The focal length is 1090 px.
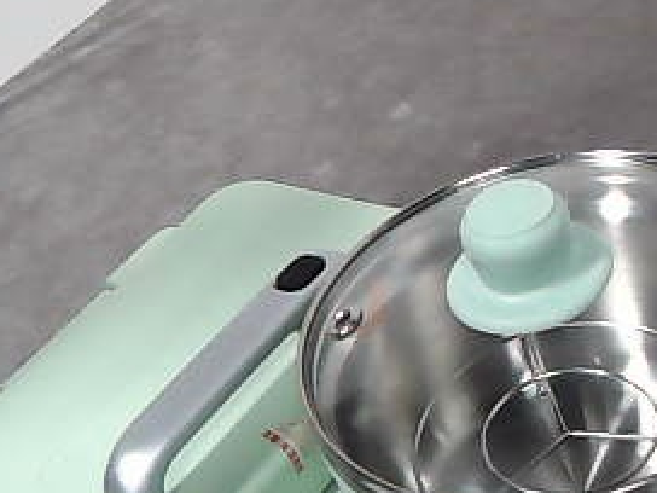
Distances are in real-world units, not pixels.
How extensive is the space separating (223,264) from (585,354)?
0.203 m

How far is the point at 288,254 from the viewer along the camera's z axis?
496mm

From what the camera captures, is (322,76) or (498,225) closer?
(498,225)

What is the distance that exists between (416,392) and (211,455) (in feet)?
0.270

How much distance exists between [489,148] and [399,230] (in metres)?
0.302

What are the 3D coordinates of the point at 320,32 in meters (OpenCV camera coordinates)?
(-0.007, -0.166, 0.872)

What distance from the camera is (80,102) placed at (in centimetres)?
91.8

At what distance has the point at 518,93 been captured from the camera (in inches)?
28.05

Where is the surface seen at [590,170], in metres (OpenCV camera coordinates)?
(0.088, -0.025, 0.375)

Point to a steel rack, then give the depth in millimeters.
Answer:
(571, 412), 349 millimeters

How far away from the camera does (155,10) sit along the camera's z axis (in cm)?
102.0

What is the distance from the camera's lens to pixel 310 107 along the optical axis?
2.584 feet

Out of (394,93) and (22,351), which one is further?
(394,93)

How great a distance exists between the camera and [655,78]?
675 millimetres

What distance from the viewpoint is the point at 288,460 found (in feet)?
1.345

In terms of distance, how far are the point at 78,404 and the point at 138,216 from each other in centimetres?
30.0

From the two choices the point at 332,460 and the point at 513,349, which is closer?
the point at 332,460

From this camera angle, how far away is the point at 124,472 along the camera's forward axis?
376mm
